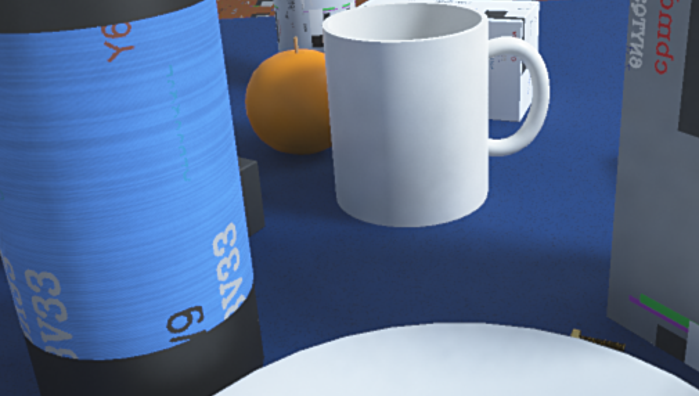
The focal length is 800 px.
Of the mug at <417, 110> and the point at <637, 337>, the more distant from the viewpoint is the mug at <417, 110>.
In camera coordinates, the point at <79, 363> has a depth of 29.0 cm.
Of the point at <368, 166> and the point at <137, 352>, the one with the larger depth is the point at <368, 166>.
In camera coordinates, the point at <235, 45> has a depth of 81.6 cm.
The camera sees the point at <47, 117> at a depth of 24.8 cm.
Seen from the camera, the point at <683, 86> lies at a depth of 28.1 cm.
